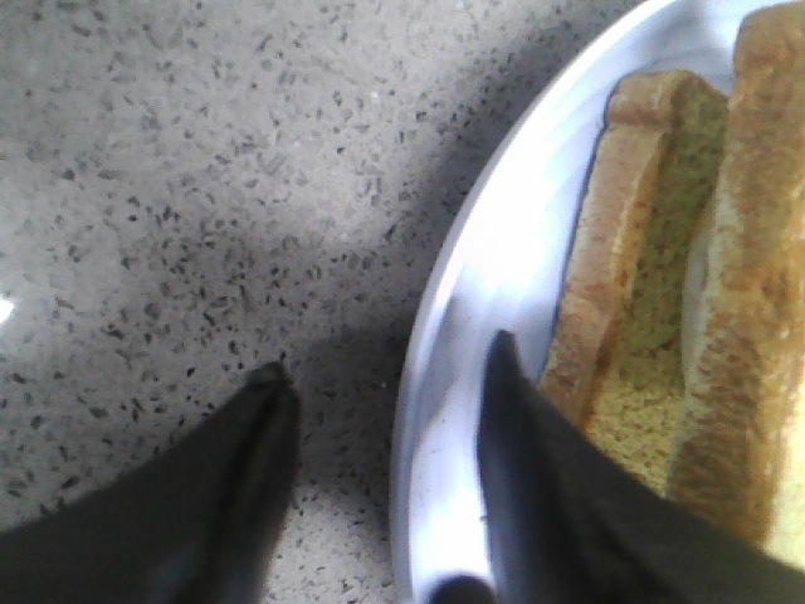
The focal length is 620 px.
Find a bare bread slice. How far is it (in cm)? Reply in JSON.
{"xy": [613, 371], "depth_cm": 14.4}
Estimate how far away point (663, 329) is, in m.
0.150
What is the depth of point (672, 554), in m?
0.066
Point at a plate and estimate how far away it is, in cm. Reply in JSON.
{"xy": [496, 279], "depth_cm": 14.6}
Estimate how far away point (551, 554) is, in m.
0.083
